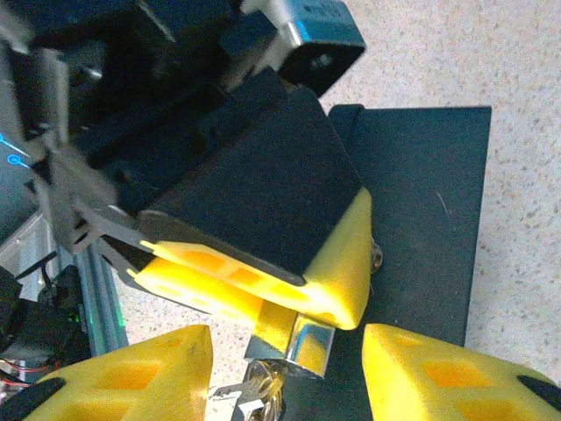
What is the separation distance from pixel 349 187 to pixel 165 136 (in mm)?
48

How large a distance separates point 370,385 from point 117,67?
0.094 metres

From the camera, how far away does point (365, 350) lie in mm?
91

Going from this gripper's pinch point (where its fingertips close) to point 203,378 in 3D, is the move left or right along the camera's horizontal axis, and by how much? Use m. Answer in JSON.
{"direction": "left", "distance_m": 0.021}

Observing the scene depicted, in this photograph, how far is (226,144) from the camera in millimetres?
80

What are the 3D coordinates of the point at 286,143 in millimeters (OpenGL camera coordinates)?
(1, 18, -85)

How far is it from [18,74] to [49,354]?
1.419 feet

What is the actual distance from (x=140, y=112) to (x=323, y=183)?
0.046 m

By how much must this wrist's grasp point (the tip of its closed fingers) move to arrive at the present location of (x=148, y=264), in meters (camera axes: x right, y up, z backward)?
(-0.043, 0.019, -0.015)

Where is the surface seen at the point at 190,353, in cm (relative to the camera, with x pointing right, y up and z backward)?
(-2.0, -3.1, -7.5)

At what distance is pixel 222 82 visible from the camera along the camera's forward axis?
91 millimetres

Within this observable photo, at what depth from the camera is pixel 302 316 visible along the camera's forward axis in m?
0.098

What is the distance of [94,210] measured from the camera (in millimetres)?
72

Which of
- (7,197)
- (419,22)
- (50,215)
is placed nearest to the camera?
(50,215)

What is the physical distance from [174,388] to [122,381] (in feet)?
0.050

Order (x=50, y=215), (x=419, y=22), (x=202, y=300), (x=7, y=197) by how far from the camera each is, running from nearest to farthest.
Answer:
(x=50, y=215)
(x=202, y=300)
(x=419, y=22)
(x=7, y=197)

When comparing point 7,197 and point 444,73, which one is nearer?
point 444,73

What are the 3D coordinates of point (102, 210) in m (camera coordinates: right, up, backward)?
(-0.037, 0.001, -0.070)

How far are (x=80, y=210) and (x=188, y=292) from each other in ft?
0.150

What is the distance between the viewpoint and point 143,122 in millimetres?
73

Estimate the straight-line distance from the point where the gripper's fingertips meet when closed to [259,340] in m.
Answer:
0.015

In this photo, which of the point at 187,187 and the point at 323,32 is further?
the point at 323,32

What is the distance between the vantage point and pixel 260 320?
11.0 cm

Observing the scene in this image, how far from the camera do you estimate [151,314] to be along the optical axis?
1.223ft

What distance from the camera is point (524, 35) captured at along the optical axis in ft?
1.020

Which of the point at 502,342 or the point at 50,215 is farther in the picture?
the point at 502,342

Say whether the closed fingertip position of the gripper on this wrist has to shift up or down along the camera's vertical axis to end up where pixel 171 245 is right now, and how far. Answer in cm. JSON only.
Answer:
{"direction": "up", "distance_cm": 2.8}
